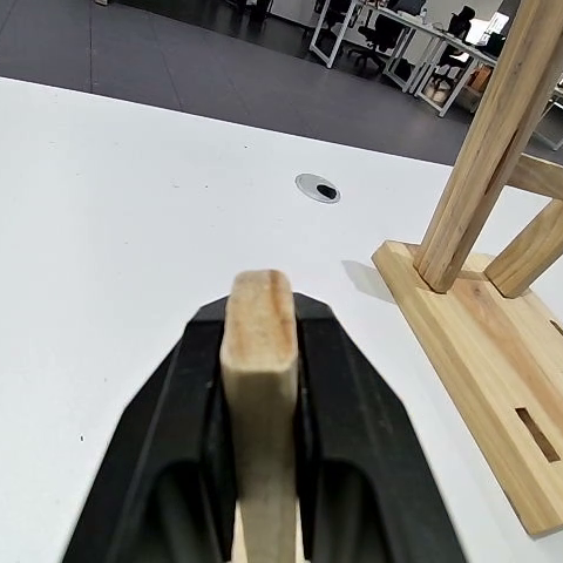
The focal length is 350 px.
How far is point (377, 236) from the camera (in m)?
0.41
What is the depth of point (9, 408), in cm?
17.0
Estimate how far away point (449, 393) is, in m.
0.27
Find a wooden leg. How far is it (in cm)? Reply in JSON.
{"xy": [545, 29], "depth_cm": 20.1}
